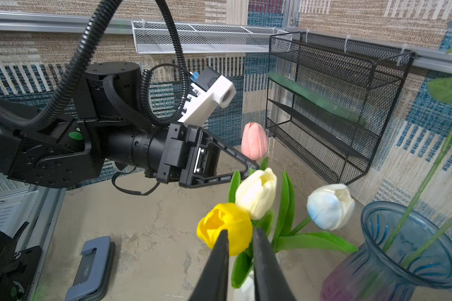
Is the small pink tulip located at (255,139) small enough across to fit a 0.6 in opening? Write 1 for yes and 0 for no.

0

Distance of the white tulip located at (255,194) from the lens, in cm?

15.2 cm

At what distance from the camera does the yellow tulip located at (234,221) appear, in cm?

13.3 cm

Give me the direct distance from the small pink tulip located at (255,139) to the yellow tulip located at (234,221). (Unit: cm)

11.2 cm

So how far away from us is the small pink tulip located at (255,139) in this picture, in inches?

9.1 in

